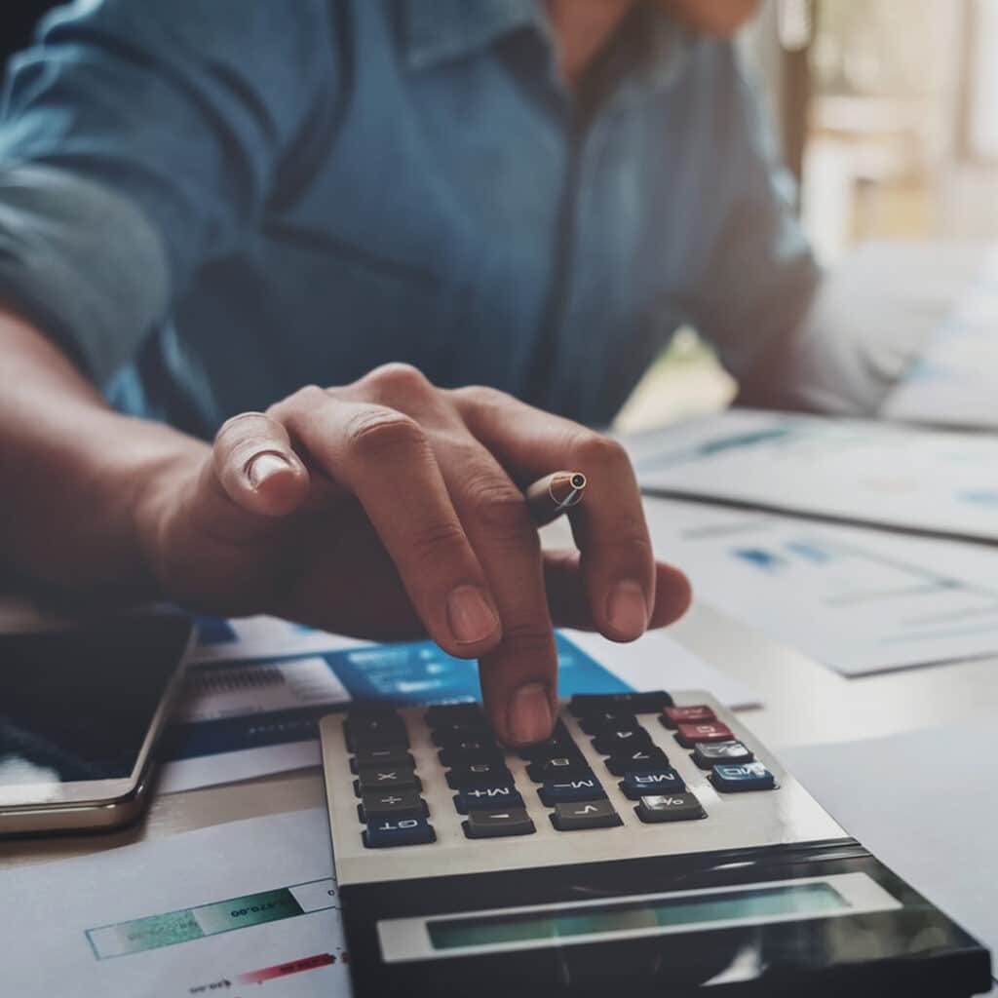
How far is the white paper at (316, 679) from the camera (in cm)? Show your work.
Endpoints: (160, 788), (757, 701)
True size: about 22.4 cm
Size in pixels = sqrt((757 - 160)^2 + (788 - 701)^2) = 603 px
Focal length: about 1150 px
Distance from the camera = focal length * true size / size in pixels = 1150 * 22.4 / 603 = 42.7 cm
